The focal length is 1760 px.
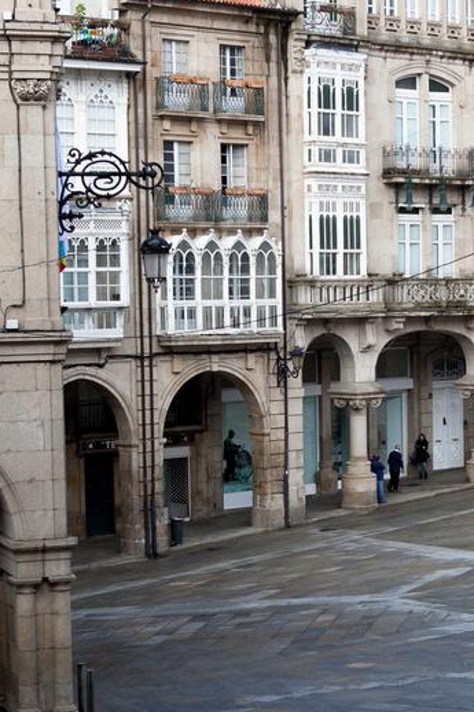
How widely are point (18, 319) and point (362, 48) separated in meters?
31.5

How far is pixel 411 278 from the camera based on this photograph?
174ft

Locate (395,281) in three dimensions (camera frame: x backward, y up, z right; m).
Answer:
(-52.33, 2.22, 4.68)

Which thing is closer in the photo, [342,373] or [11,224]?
[11,224]

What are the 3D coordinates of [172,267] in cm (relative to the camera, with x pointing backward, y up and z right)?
(-4640, 231, -169)

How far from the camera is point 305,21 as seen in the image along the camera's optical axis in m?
50.0

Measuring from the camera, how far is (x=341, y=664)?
1204 inches

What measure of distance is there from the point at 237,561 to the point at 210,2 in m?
14.9

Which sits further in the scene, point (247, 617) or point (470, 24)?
point (470, 24)

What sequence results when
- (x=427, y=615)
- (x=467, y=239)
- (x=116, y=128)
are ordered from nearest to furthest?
(x=427, y=615) → (x=116, y=128) → (x=467, y=239)

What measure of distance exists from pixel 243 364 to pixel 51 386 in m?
26.8

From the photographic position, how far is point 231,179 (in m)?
48.8

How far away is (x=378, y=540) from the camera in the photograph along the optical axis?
1767 inches

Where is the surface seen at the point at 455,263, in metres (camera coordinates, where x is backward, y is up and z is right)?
(-54.55, 2.87, 6.75)

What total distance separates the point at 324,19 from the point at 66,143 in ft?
31.9

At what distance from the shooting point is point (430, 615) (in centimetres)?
3463

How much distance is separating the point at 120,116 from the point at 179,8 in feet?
11.3

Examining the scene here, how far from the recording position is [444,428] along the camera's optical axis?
58.6m

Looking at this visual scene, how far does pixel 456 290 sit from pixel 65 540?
111 feet

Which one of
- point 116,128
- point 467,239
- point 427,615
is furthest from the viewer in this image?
point 467,239

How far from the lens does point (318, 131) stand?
50319 millimetres

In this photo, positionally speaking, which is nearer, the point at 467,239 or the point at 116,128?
the point at 116,128

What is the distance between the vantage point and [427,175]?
5317 centimetres
